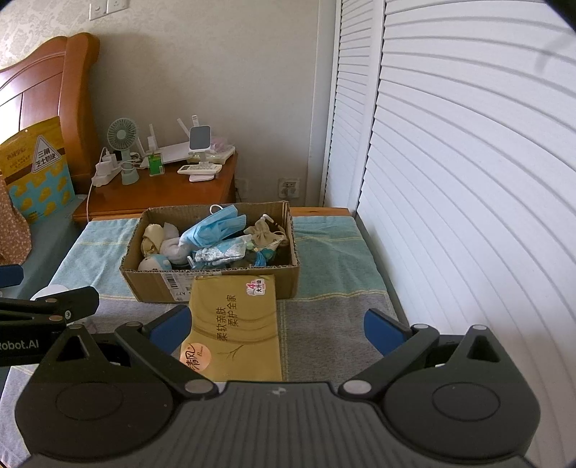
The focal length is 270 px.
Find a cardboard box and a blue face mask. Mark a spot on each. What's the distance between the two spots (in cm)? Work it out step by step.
Cardboard box: pixel (151, 286), depth ≈ 31.2 cm
Blue face mask: pixel (223, 223), depth ≈ 35.6 cm
Difference in the image plane ≈ 12.0 cm
Depth difference = 35.6 − 31.2 = 4.4 cm
Straight-line distance = √(difference in the image plane² + depth difference²) = √(12.0² + 4.4²) = 12.8 cm
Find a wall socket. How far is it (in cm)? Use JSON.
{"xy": [288, 187], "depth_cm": 108.2}
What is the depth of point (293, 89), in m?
0.825
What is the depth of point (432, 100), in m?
0.243
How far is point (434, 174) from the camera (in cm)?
26.8
